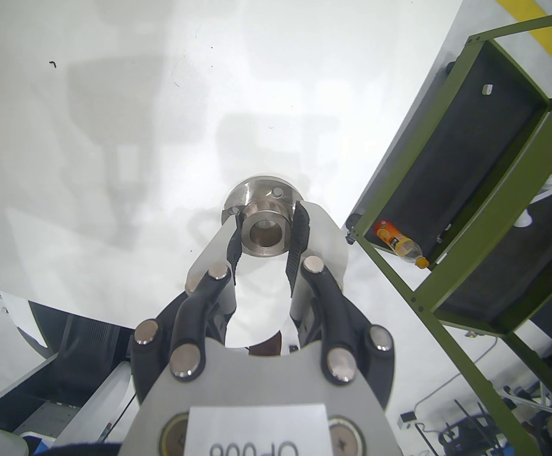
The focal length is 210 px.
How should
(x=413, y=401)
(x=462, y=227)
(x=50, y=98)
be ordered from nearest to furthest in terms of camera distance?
(x=50, y=98)
(x=462, y=227)
(x=413, y=401)

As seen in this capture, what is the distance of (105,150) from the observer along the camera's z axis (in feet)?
0.389

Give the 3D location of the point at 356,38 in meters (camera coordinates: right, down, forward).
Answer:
(0.045, -0.092, 0.097)

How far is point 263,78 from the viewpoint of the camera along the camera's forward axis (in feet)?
0.345

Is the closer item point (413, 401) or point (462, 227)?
point (462, 227)

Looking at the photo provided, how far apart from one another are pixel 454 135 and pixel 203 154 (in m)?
0.793

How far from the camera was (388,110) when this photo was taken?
0.368ft

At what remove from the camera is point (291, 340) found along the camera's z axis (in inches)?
45.08

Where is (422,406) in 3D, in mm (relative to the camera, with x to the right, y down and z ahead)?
(1380, 1637, 1651)

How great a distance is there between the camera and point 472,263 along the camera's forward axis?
0.363 meters

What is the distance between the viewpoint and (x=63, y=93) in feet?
0.341

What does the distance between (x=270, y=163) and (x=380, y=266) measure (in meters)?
0.557

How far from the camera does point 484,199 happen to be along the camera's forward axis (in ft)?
2.213

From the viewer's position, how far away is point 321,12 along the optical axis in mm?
93

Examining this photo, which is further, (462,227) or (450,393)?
(450,393)

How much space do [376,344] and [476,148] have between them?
2.861ft

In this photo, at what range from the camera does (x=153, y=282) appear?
164mm

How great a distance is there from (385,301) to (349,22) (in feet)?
4.041

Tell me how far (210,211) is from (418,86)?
0.143m

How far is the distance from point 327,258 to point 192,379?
63 mm

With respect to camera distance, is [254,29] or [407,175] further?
[407,175]

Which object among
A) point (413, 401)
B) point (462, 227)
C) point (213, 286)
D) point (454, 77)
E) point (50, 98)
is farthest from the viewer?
point (413, 401)

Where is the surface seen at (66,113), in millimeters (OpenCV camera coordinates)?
(-112, -60, 108)
